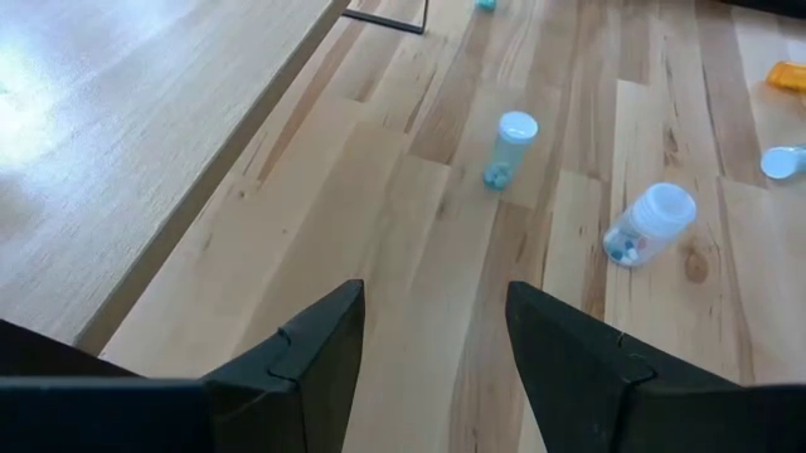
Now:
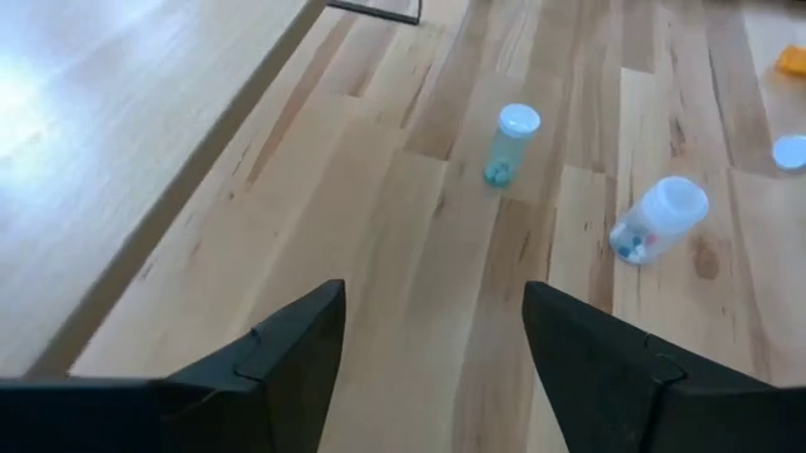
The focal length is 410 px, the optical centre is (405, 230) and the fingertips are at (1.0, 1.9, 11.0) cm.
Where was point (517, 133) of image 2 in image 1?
[516, 140]
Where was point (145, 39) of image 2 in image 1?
[174, 46]
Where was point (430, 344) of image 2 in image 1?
[429, 340]
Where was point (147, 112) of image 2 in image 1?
[176, 113]
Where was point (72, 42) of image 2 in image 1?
[106, 47]
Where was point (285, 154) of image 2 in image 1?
[294, 155]
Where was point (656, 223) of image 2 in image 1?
[647, 228]
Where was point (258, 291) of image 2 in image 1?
[266, 287]
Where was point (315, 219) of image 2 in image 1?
[323, 218]
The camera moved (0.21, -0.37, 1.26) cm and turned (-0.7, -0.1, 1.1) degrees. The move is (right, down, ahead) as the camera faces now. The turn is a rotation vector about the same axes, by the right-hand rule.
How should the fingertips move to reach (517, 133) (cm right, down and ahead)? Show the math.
Same point in image 1: (516, 140)
Lens distortion: small
Corrected for the turn = (516, 140) rotated by (0.7, 0.1, -1.1) degrees = (515, 133)
Parallax in x = 515 - 517 = -2 px, too small to triangulate
Estimated depth ≈ 26.4 cm
Right of the camera = (x - centre x) * depth / focal length = (517 - 405) * 26.4 / 410 = 7.2 cm
Down from the camera = (y - centre y) * depth / focal length = (133 - 230) * 26.4 / 410 = -6.2 cm
Offset = (right, down, depth) - fingertips = (7.2, -6.2, 26.4) - (1.0, 1.9, 11.0) = (6.2, -8.1, 15.4) cm
Would closing now pinch that exact spot? no
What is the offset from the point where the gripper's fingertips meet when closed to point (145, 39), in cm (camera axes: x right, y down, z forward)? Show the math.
Same point in image 1: (174, 46)
Lens distortion: small
Corrected for the turn = (174, 46) rotated by (0.7, 0.1, -1.1) degrees = (170, 45)
Parallax in x = 170 - 145 = 25 px
Pixels from centre = 170 - 405 = -235 px
Depth = (focal length * move right - pixels from centre * move ahead) / parallax = (410 * 0.21 - (-235) * 1.26) / 25 = (86.1 - (-296.1)) / 25 = 382.2 / 25 = 15.3 cm
Right of the camera ≈ -9.9 cm
Down from the camera ≈ -7.2 cm
Offset = (right, down, depth) - fingertips = (-9.9, -7.2, 15.3) - (1.0, 1.9, 11.0) = (-10.9, -9.1, 4.3) cm
Would closing now pinch that exact spot? no
